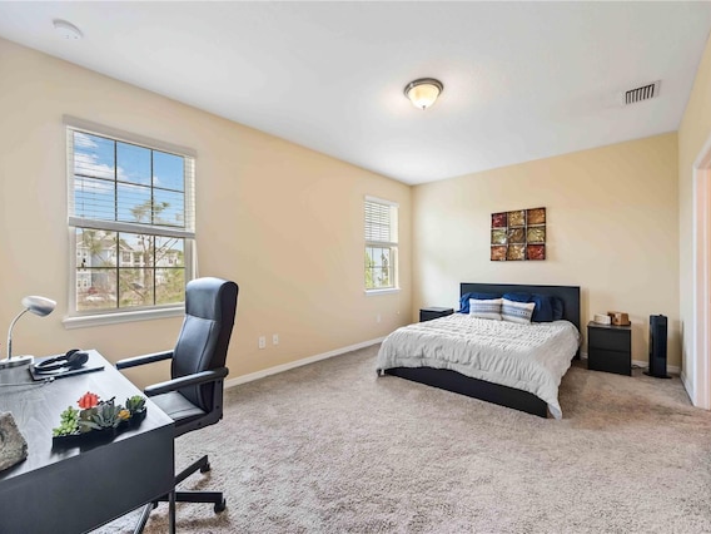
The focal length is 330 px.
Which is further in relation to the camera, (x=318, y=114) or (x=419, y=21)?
(x=318, y=114)

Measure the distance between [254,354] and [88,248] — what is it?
1.74m

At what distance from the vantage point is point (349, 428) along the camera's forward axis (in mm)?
2480

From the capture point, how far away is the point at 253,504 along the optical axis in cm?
173

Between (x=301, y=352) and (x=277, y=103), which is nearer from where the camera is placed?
(x=277, y=103)

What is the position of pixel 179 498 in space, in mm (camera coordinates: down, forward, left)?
(1145, 1675, 867)

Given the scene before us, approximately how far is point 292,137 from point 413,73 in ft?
5.69

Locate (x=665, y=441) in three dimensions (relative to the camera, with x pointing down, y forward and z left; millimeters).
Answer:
(1170, 2119, -2077)

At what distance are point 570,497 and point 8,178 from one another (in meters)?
3.91

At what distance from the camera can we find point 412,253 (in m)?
5.86

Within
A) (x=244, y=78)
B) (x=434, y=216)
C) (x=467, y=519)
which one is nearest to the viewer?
(x=467, y=519)

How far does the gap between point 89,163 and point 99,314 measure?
1.16 metres

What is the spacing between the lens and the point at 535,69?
2418mm

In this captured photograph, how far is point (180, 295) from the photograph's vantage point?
123 inches

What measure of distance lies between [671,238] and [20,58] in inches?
236

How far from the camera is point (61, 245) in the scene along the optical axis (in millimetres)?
2489

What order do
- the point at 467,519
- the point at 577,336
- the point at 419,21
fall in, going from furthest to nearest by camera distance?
the point at 577,336 > the point at 419,21 > the point at 467,519

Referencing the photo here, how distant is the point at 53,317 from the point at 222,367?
5.32 feet

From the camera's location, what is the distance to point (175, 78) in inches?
105

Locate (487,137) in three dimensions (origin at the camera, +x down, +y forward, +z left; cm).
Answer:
(-147, 369, -151)

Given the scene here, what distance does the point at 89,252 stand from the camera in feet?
8.65

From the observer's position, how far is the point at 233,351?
3.40 m

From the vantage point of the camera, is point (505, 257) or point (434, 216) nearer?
point (505, 257)
